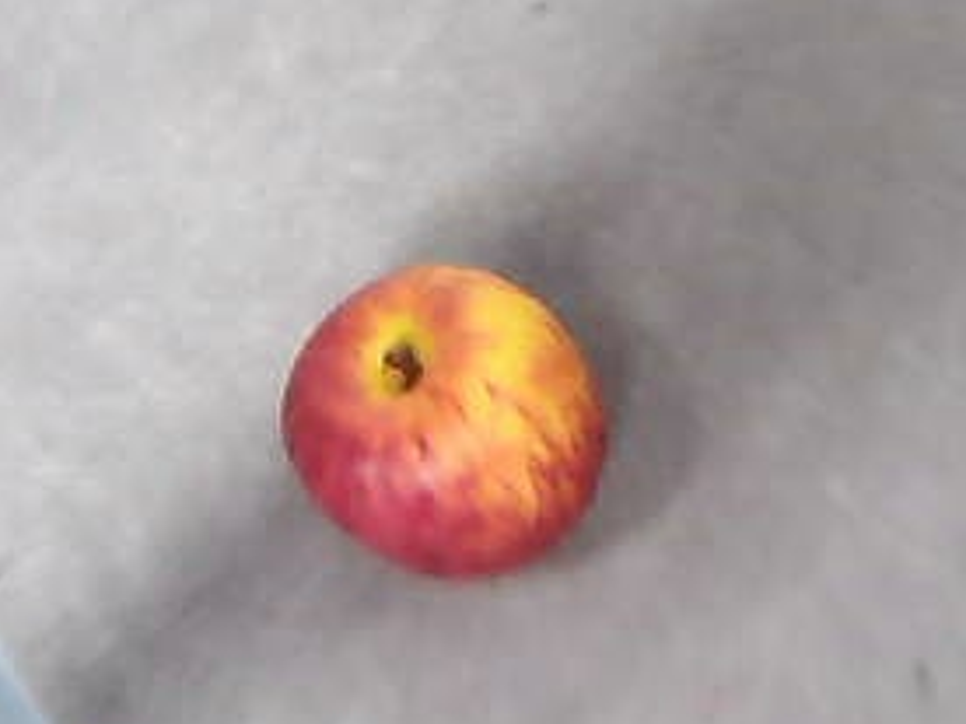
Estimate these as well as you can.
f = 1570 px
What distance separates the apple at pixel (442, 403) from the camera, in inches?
14.3 inches
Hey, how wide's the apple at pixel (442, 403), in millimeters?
77 millimeters
